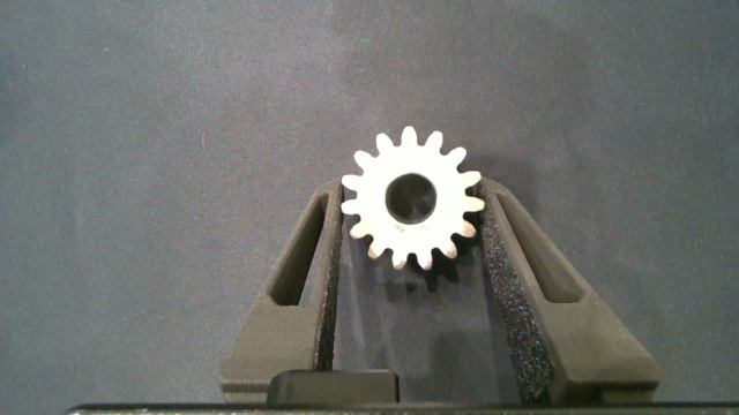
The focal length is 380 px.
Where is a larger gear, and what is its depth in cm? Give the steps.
Position in the image: (388, 202)
Endpoints: (413, 129), (413, 253)
Size in the image = 253 - 129 = 124 px
Physical size ≈ 3.5 cm
Distance = focal length × physical size / size in the image = 380 × 3.5 / 124 = 10.7 cm
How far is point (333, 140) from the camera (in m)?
0.14
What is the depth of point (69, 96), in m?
0.15
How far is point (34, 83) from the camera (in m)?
0.15
